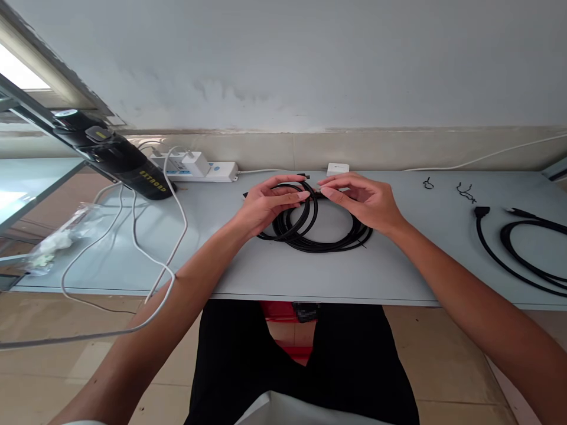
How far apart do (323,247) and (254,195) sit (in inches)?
6.84

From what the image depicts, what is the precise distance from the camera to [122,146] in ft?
1.165

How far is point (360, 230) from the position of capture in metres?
0.346

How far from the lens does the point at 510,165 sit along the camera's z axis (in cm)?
43.9

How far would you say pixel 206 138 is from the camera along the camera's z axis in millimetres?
444

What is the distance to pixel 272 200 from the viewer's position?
0.933ft

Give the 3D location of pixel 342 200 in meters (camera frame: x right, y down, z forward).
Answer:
(0.087, -0.023, 0.269)

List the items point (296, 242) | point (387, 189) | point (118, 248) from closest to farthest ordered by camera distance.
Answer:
point (387, 189), point (296, 242), point (118, 248)

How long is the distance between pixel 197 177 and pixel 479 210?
2.055 feet

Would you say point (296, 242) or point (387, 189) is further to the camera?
point (296, 242)

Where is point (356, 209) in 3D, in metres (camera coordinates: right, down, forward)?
(0.104, -0.007, 0.262)

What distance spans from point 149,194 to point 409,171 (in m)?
0.643

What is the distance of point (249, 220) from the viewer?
290 mm

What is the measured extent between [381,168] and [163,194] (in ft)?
1.796

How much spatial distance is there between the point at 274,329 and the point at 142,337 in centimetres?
80.8

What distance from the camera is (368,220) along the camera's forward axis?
26.4 cm

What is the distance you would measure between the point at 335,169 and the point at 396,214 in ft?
0.761

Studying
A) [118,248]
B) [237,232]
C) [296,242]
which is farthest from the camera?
[118,248]

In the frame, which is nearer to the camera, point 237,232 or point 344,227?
point 237,232

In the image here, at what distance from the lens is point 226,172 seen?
47.4 centimetres

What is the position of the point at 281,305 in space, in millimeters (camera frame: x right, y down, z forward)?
(-6, 348, 535)

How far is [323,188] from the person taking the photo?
284 millimetres
